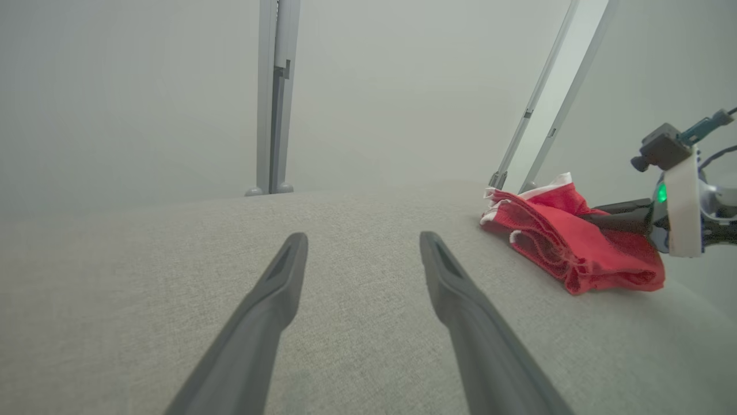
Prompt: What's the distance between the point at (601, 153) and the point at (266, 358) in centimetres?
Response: 127.8

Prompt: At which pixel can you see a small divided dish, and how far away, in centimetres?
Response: not in view

